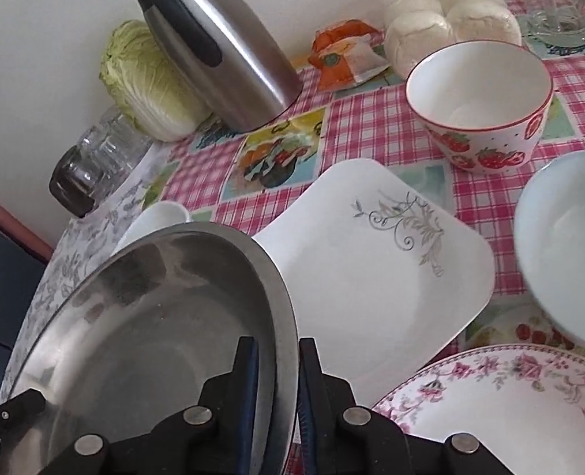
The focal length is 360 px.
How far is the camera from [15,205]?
117.6 cm

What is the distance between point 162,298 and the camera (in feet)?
0.658

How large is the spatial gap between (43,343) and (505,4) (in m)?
0.523

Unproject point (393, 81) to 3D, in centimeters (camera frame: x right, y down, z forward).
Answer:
(11.5, -17.7, 36.3)

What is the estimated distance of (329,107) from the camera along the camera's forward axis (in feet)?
1.284

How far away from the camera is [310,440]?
0.072 meters

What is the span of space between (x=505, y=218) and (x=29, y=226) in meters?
1.746

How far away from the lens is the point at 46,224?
126.9 centimetres

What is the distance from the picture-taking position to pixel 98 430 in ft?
0.552

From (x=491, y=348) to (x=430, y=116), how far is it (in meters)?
0.182

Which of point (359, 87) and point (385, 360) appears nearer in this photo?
point (385, 360)

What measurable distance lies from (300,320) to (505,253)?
5.92 inches

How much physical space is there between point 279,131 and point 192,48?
0.482 feet

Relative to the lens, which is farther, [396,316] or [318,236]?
[318,236]

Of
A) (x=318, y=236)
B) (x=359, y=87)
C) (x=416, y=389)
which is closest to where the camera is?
(x=416, y=389)

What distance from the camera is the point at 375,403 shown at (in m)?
0.165

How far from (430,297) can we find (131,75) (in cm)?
47.0

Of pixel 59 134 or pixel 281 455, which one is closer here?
pixel 281 455

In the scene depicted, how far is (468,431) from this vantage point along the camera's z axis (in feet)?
0.495

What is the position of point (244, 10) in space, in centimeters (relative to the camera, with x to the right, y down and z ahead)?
(-5.4, -28.2, 37.1)

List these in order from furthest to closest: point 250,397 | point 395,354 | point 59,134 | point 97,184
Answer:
1. point 59,134
2. point 97,184
3. point 395,354
4. point 250,397

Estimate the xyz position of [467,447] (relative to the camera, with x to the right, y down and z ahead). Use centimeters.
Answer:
(4.0, 4.6, 6.2)

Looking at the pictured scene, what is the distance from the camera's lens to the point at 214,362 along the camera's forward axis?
15.9 centimetres
